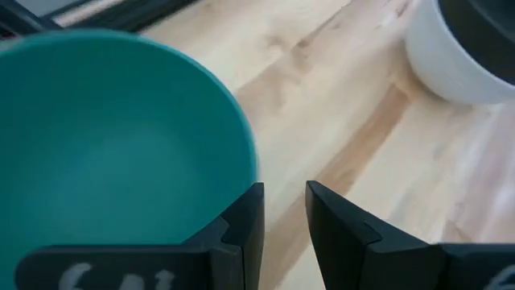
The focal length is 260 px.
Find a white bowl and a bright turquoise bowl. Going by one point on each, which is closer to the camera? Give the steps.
White bowl: at (447, 69), depth ≈ 23.6 cm
Bright turquoise bowl: at (127, 155), depth ≈ 17.2 cm
Comparison: 17.2 < 23.6
Closer to the camera: bright turquoise bowl
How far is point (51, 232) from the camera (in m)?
0.150
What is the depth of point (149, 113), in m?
0.167
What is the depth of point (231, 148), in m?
0.153
